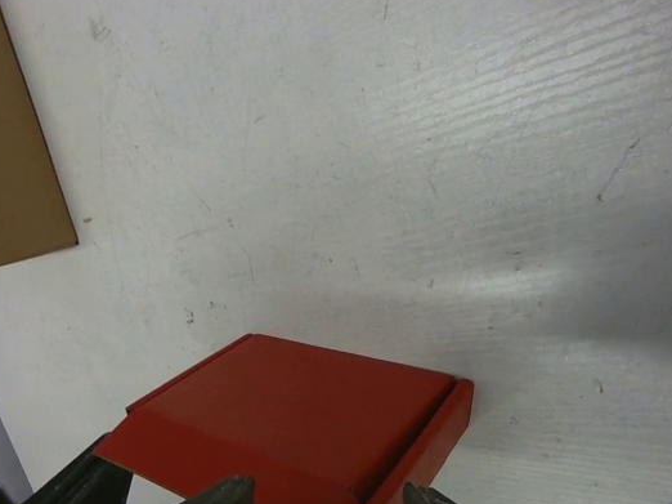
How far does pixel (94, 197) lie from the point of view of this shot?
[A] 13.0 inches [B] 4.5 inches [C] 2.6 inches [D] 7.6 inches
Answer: A
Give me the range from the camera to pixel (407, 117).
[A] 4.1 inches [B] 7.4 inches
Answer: B
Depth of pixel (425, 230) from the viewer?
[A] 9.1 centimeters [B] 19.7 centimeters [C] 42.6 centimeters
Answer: B
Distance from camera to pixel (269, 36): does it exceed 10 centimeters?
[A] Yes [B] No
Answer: A
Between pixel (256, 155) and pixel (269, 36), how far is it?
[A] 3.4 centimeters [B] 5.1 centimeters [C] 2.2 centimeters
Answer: B
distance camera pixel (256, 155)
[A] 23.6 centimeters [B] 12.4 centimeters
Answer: A
